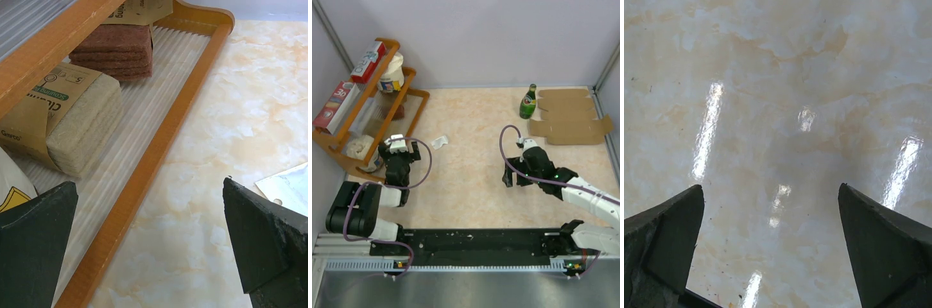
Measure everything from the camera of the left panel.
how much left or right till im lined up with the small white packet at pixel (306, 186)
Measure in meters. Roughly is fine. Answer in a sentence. With respect to the gripper tips, the lateral displacement of the small white packet at pixel (306, 186) is 0.15 meters right.
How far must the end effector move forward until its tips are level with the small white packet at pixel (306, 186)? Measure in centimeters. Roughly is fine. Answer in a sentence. Measured along the approach axis, the fingertips are short of the small white packet at pixel (306, 186) by 5 centimeters.
